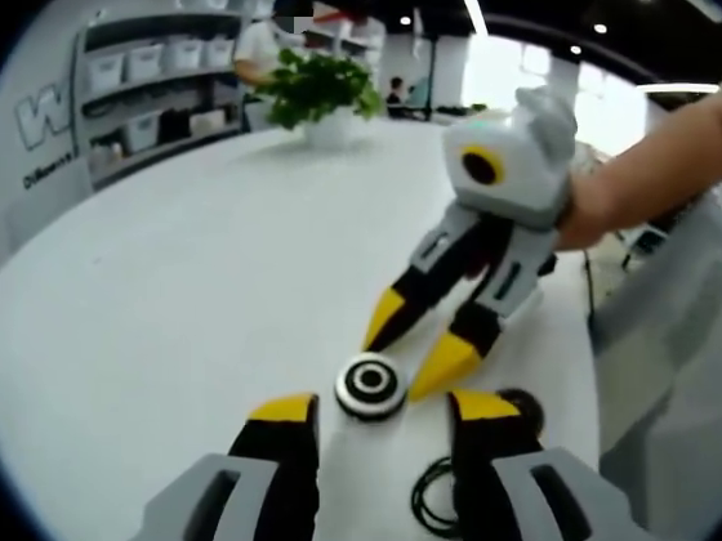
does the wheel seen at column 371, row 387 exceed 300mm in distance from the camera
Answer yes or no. No
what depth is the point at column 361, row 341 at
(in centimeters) Approximately 20cm.
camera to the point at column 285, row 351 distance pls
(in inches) Maybe 7in.
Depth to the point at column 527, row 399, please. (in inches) That's 5in.
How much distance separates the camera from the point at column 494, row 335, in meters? Approximately 0.14m.
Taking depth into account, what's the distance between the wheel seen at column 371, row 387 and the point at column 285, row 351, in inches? Looks like 3in.
